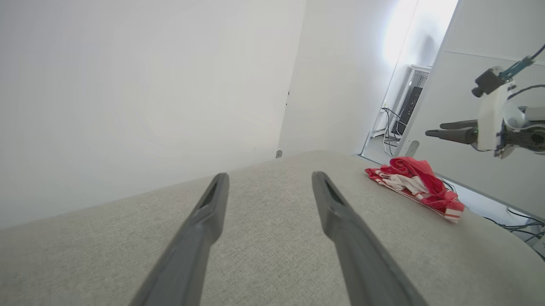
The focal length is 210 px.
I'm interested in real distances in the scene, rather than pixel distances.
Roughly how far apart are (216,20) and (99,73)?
236mm

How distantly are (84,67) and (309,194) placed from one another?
1.306ft

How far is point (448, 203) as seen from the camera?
345 millimetres

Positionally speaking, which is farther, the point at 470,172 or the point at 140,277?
the point at 470,172

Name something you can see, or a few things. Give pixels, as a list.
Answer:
- wall (404, 38)

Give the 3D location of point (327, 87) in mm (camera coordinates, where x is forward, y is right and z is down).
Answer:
(843, 217, -301)

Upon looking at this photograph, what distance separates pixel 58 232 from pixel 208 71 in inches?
14.50

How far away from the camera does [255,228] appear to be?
248 mm

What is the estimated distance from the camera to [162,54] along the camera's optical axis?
1.206 feet

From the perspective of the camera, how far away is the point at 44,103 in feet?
0.923

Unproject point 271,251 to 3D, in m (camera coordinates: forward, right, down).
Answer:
(0.221, -0.003, 0.097)

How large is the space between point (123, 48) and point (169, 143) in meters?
0.188

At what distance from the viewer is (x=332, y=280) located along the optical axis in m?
0.202

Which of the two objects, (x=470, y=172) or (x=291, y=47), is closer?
(x=291, y=47)

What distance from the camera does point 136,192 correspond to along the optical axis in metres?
0.425

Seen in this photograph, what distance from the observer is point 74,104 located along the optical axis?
0.308m

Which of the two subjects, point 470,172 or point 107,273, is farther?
point 470,172

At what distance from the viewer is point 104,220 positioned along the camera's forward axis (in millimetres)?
230
